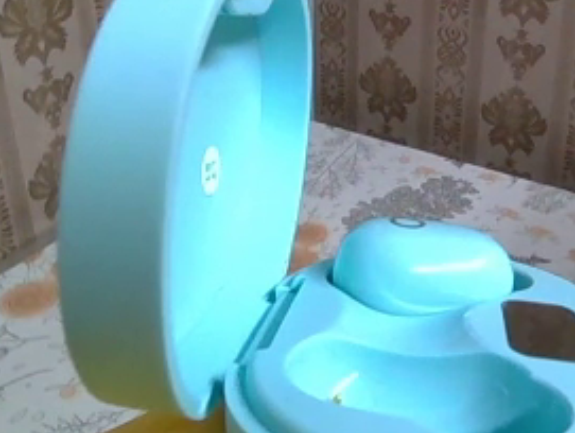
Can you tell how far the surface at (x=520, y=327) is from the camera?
83 mm
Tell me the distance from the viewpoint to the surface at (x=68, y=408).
523 mm
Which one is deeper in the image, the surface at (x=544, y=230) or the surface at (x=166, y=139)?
The surface at (x=544, y=230)
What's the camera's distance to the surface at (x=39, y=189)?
702 mm
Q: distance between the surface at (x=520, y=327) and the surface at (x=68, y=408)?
475 mm
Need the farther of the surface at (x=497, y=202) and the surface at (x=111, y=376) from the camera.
The surface at (x=497, y=202)
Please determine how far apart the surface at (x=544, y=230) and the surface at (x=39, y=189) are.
408 mm
